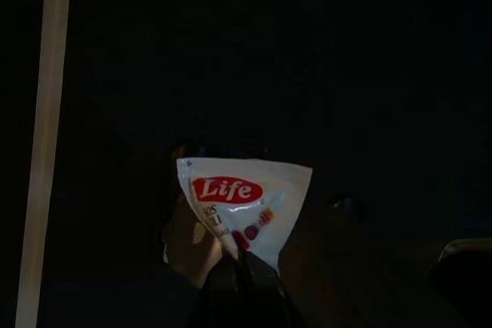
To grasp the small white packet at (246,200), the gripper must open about 3.8 cm.
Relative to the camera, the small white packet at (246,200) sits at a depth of 12.1 cm.
